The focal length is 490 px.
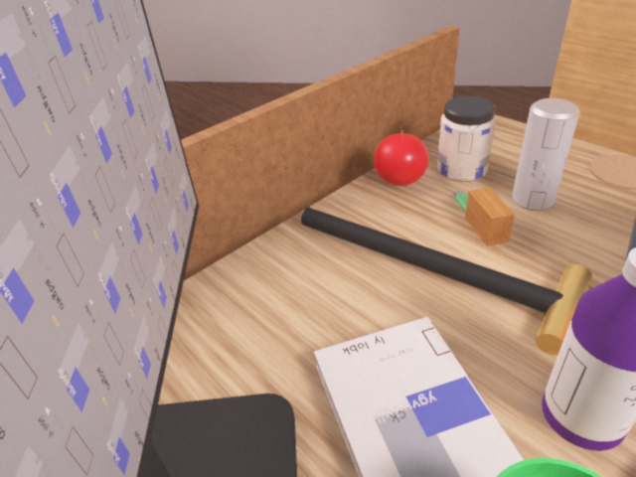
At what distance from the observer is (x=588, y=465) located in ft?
1.248

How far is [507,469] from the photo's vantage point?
282 mm

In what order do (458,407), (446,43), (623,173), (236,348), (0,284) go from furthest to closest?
(446,43) > (623,173) > (236,348) > (458,407) > (0,284)

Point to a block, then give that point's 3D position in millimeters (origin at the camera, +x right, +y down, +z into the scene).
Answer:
[489,216], at (199, -26, 567)

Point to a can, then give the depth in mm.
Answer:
[545,153], 581 mm

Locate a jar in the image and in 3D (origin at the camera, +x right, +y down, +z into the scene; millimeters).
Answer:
(466,138), at (198, -133, 653)

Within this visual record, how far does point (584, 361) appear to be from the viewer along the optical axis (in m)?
0.345

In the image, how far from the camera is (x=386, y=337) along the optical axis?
46.5 centimetres

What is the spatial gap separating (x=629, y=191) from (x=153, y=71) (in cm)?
61.3

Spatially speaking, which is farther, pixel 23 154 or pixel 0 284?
pixel 23 154

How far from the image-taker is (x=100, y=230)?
26.1 cm

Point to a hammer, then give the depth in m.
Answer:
(471, 274), 0.524 m

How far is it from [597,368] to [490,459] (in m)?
0.104

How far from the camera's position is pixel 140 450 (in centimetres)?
28.4

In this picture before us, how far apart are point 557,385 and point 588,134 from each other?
2.933ft

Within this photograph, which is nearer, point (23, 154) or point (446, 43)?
point (23, 154)

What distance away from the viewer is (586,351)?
34.1 cm

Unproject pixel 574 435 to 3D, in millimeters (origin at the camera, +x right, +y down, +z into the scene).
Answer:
(203, 156, 387)

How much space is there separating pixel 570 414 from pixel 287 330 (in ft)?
0.871

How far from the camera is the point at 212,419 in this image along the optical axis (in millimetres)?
424

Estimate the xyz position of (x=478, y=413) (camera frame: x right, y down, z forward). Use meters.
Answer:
(0.130, 0.142, 0.397)
